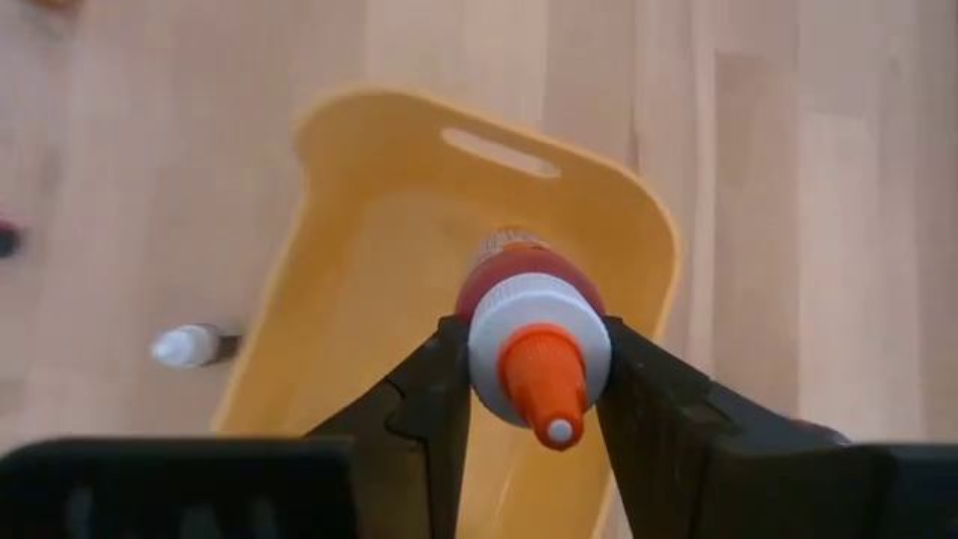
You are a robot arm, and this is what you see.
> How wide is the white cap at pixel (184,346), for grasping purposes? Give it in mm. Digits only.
17
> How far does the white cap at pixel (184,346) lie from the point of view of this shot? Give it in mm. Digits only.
192
